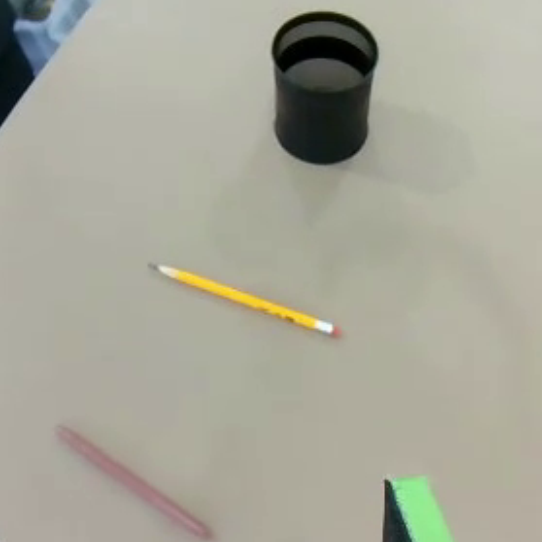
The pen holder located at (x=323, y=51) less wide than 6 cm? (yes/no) no
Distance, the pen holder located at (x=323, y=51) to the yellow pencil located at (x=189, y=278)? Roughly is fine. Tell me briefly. That's roughly 22 cm.
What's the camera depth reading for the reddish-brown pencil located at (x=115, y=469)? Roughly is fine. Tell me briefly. Looks like 51 cm.
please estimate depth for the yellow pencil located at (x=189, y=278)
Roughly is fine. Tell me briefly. The camera is 56 cm from the yellow pencil located at (x=189, y=278).
